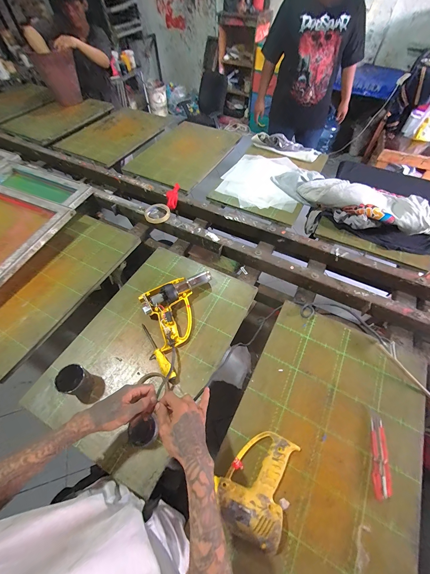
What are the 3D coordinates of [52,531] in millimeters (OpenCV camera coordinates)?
(-187, 280, 269)

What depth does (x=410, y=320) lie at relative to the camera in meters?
0.663

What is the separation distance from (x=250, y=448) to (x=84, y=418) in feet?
1.174

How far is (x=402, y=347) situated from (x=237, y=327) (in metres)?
0.468

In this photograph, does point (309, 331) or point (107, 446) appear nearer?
point (107, 446)

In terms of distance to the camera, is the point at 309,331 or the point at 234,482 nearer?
the point at 234,482

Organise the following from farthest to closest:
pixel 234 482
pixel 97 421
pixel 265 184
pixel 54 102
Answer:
pixel 54 102 > pixel 265 184 > pixel 234 482 > pixel 97 421

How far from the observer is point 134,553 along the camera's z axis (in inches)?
11.33

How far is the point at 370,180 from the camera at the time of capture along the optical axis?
3.711ft

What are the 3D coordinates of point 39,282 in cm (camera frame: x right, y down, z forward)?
(-59.9, -1.7, 79.7)

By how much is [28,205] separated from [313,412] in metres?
1.156

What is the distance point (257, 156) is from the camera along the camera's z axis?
1.219 m

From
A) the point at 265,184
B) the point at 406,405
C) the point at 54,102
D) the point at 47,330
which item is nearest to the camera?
the point at 406,405

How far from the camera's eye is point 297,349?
25.95 inches

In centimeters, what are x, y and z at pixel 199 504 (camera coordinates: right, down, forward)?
(-2.3, 32.6, 35.0)

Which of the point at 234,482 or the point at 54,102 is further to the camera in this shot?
the point at 54,102

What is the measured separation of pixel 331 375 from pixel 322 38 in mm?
2133

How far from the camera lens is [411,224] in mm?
791

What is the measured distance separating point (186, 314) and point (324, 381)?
41.8 cm

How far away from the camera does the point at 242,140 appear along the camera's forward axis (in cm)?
131.0

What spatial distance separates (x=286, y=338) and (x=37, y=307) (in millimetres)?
771

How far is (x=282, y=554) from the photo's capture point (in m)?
0.440

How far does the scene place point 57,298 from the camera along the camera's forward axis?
75.0 cm
